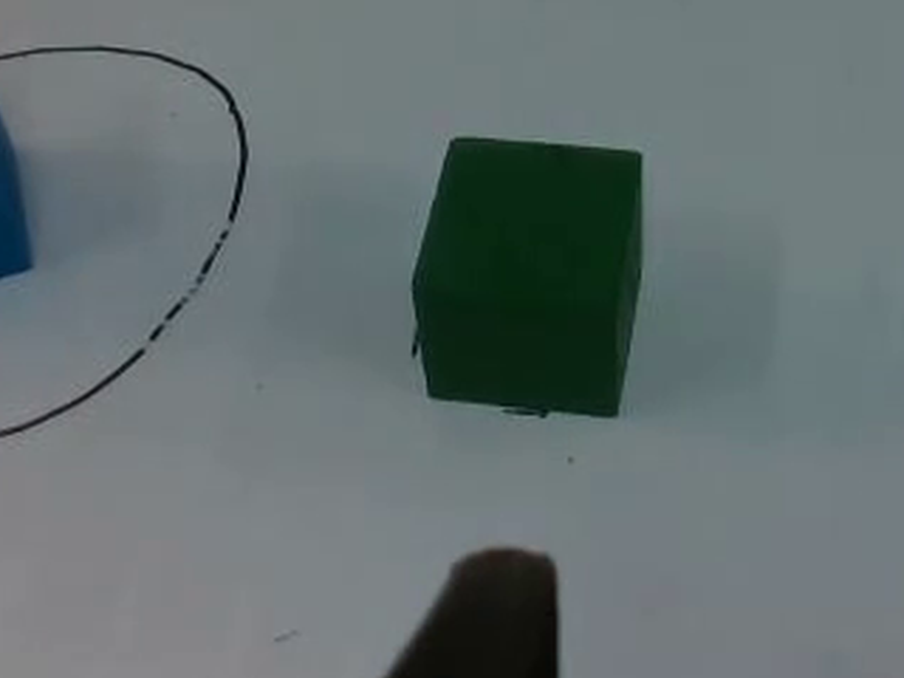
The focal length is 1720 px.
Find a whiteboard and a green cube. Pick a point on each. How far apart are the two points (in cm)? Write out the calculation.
Whiteboard: at (111, 620), depth ≈ 39.5 cm
Green cube: at (526, 289), depth ≈ 39.3 cm
Difference in the image plane ≈ 12.1 cm
Depth difference = 39.5 − 39.3 = 0.2 cm
Straight-line distance = √(difference in the image plane² + depth difference²) = √(12.1² + 0.2²) = 12.1 cm
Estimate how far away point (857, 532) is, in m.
0.405
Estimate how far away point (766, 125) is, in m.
0.495
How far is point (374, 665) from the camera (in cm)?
38.6
